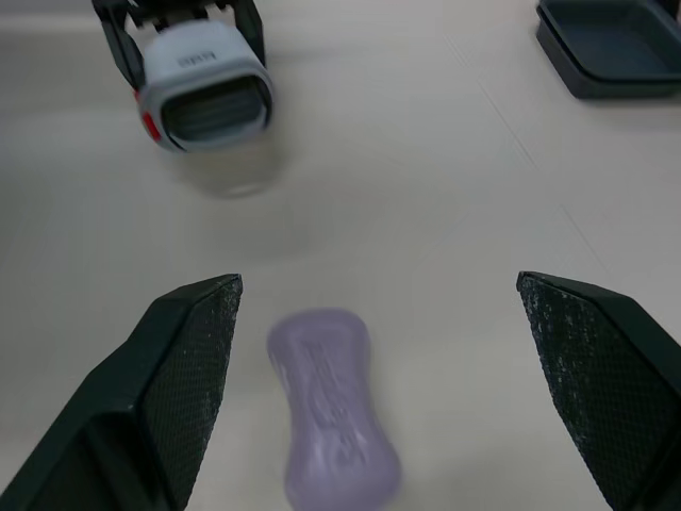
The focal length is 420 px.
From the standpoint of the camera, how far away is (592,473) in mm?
76

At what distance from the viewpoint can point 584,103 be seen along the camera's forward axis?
0.384 metres

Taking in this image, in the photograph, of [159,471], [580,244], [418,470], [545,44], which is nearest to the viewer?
[159,471]

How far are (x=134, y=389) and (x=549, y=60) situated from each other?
49.0cm

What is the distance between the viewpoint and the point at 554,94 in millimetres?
390

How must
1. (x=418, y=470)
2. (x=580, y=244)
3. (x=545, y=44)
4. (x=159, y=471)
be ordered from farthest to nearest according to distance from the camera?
(x=545, y=44) > (x=580, y=244) > (x=418, y=470) > (x=159, y=471)

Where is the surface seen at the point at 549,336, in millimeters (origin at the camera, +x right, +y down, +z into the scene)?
(44, 17, 89)

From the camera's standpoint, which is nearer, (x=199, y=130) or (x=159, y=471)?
(x=159, y=471)

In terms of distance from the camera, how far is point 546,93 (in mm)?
390

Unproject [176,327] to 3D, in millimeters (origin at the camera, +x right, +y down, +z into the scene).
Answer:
(-27, 12, 68)

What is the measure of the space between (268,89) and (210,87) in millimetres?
32

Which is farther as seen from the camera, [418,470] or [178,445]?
[418,470]

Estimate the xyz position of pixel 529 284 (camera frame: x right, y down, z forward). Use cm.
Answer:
(4.4, 0.7, 9.8)

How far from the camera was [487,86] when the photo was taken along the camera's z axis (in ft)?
1.276

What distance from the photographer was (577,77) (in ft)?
1.246

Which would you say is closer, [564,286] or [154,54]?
[564,286]

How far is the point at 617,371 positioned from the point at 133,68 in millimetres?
275

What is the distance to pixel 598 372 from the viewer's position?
72 mm

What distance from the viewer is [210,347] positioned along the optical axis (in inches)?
3.18

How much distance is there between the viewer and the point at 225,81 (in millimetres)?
226

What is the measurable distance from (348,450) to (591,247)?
22.1 cm

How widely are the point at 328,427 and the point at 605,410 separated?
0.145m
